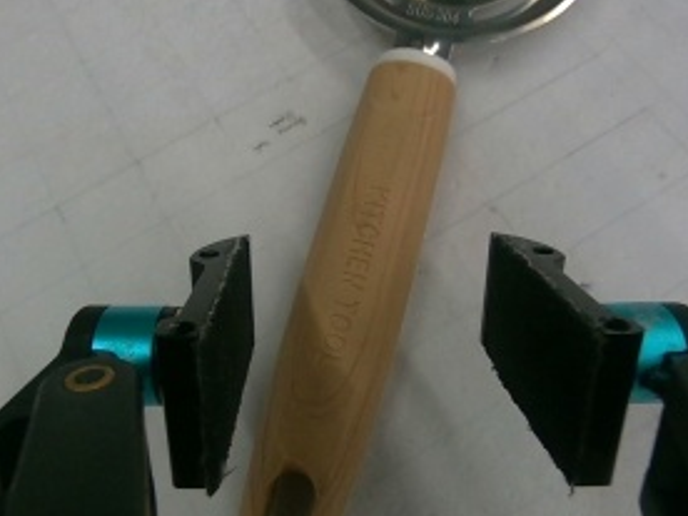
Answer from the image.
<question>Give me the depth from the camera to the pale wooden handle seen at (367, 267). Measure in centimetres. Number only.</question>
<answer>11.1</answer>
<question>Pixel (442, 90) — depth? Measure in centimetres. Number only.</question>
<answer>12.2</answer>
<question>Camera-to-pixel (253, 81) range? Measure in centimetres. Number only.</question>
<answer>14.6</answer>
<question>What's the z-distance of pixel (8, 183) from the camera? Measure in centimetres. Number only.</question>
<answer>14.0</answer>
